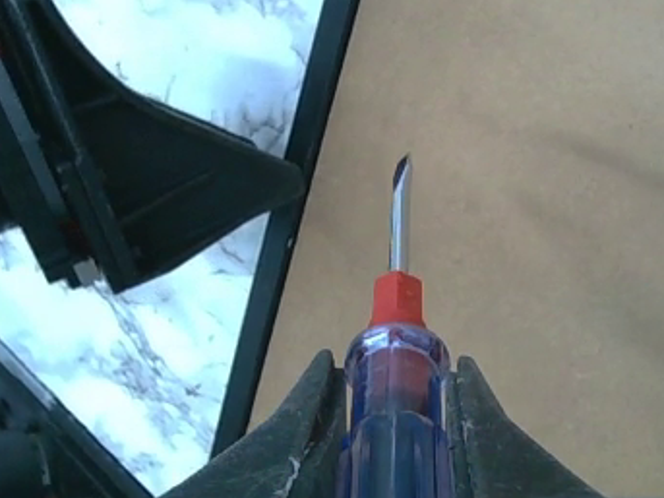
Operator: Next: pixel (653,68) or pixel (262,132), which is closer to the camera?
Robot: Pixel (653,68).
Operator: How far does the camera sit from pixel (630,357) (m)?
Robot: Roughly 0.218 m.
Operator: Distance from pixel (359,376) to pixel (622,404) (m)?
Robot: Roughly 0.126 m.
Operator: Check which of pixel (459,324) and pixel (359,376) is farther from the camera.
Robot: Pixel (459,324).
Operator: Checking: how far is pixel (146,371) from my camera right now (m)?
Robot: Roughly 0.440 m.
